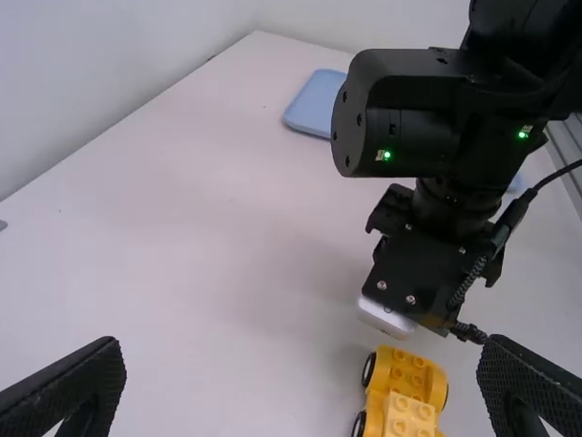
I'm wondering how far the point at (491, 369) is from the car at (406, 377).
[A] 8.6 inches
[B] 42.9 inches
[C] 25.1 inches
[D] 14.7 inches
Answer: A
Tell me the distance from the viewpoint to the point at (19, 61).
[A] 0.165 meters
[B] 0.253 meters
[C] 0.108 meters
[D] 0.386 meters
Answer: D
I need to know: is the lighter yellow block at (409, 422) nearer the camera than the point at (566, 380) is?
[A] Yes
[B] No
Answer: B
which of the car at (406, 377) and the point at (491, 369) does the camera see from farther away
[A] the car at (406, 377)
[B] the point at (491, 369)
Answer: A
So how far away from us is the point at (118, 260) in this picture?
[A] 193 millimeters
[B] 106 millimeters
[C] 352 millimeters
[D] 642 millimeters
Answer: C
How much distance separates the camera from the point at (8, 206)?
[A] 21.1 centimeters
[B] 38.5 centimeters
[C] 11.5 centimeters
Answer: B
